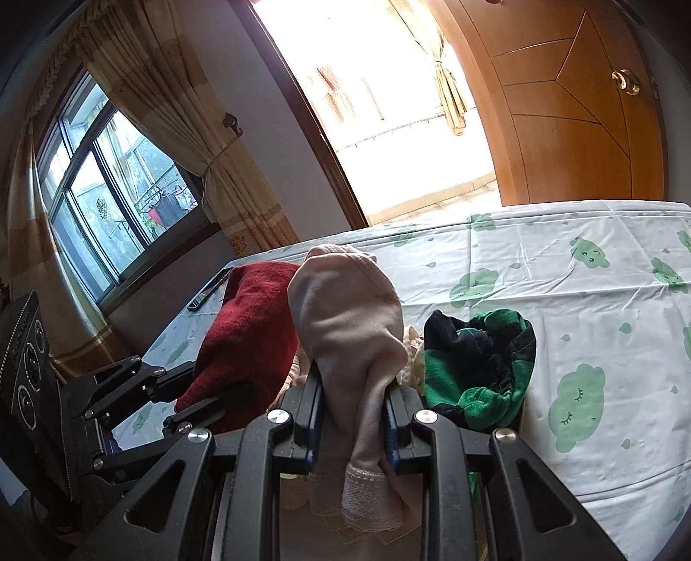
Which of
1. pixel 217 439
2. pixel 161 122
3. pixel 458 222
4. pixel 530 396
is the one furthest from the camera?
pixel 161 122

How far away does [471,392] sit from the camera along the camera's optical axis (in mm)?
134

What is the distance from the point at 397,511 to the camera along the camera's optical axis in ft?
0.261

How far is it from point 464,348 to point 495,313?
3.3cm

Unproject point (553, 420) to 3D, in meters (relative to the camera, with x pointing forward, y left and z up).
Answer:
(0.134, -0.149, -0.089)

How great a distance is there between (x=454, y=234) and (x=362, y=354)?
0.349 m

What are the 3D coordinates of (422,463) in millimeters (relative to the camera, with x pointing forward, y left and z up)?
(68, -23, -51)

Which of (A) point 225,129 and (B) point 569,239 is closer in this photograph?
(B) point 569,239

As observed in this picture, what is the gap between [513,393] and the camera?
0.122m

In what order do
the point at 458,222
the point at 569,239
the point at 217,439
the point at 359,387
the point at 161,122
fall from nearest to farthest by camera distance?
the point at 217,439, the point at 359,387, the point at 569,239, the point at 458,222, the point at 161,122

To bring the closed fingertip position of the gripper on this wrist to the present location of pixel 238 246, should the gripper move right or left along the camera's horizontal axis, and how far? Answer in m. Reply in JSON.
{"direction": "left", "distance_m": 0.497}

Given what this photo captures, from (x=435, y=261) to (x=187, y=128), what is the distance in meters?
1.197

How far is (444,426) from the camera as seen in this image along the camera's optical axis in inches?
2.95

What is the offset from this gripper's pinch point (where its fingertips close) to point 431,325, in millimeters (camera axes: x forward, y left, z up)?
(38, -53, 18)

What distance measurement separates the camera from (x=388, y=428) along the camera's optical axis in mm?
79

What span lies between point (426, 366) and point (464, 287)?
0.168 m

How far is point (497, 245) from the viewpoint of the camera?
318 mm

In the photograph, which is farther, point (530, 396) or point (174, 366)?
point (174, 366)

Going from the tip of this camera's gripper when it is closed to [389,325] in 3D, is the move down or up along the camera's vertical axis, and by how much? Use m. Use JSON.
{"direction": "up", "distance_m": 0.025}

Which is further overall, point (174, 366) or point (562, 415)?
point (174, 366)

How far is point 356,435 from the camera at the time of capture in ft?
0.293

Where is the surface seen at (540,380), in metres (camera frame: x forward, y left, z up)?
(0.164, -0.153, -0.066)

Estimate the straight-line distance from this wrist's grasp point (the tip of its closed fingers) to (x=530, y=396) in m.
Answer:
0.148

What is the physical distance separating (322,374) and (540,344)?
198 mm

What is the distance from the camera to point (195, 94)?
0.766 metres

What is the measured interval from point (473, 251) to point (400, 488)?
1.066 ft

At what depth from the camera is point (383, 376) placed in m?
0.097
